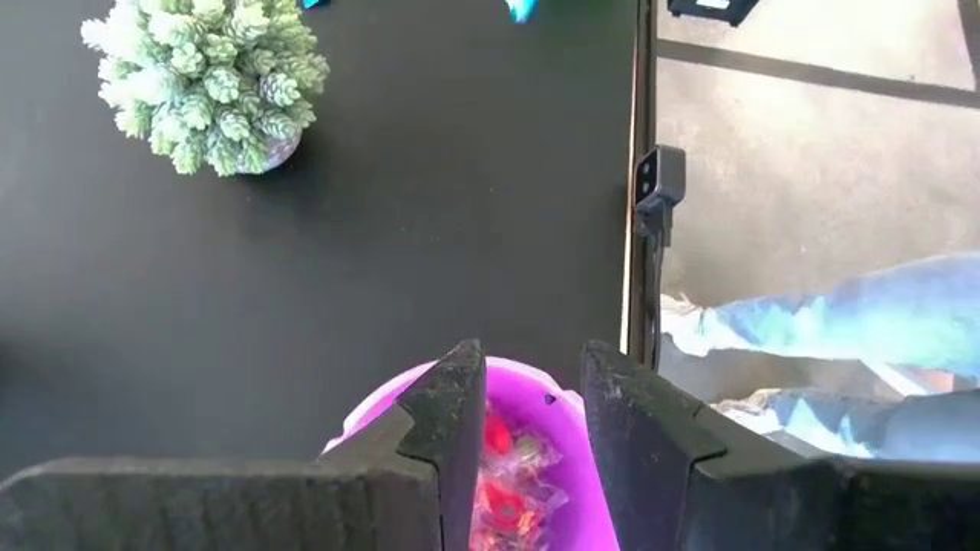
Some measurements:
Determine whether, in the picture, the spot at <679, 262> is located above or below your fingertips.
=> above
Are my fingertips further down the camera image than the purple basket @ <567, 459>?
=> no
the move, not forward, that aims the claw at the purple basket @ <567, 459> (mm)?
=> 42 right, then 184 down
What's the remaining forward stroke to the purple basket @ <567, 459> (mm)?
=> 189
